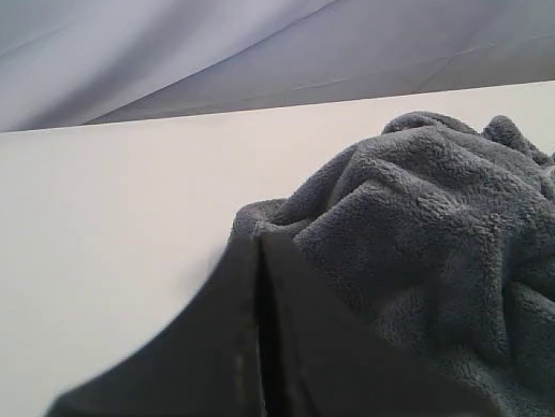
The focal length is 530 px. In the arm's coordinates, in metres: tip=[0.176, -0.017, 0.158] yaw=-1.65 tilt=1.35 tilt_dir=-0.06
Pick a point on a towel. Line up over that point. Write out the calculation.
Towel: pixel (449, 230)
Where the gripper would land: below the picture
Gap right in the picture ≈ 0.105 m
Gap up in the picture ≈ 0.153 m
Picture right, in the arm's axes = (cos(yaw), sin(yaw)) = (cos(-1.65), sin(-1.65)) = (-0.079, -0.997)
Picture up, in the arm's axes = (-sin(yaw), cos(yaw)) = (0.997, -0.079)
Move = gap right * picture right + gap up * picture up = 0.105 * (-0.079, -0.997) + 0.153 * (0.997, -0.079) = (0.144, -0.117) m
New position = tip + move = (0.176, -0.017) + (0.144, -0.117) = (0.320, -0.134) m
Distance to move = sqrt(0.144^2 + (-0.117)^2) = 0.186 m
Lined up already (within 0.02 m)? 0.186 >= 0.02, so no
